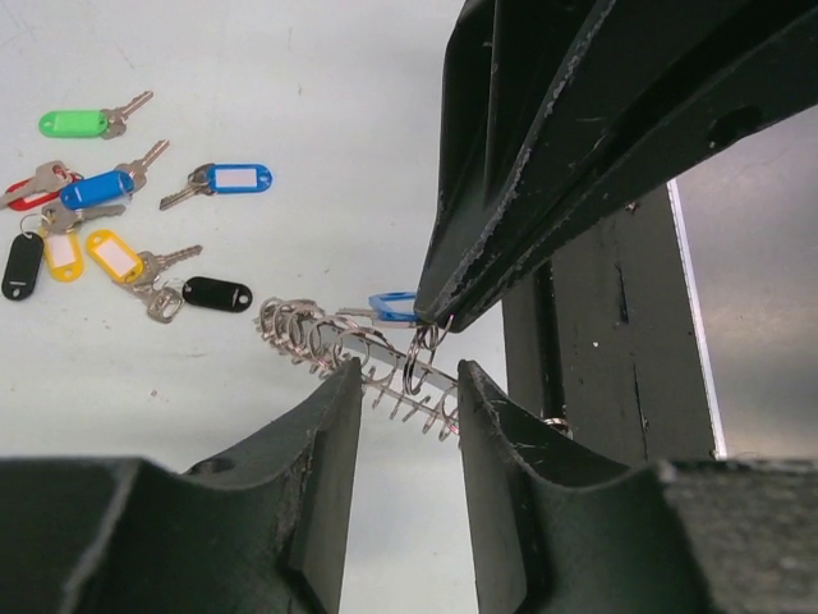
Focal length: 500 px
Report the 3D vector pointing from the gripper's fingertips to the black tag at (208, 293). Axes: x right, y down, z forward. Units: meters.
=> [-0.143, -0.030, 0.204]
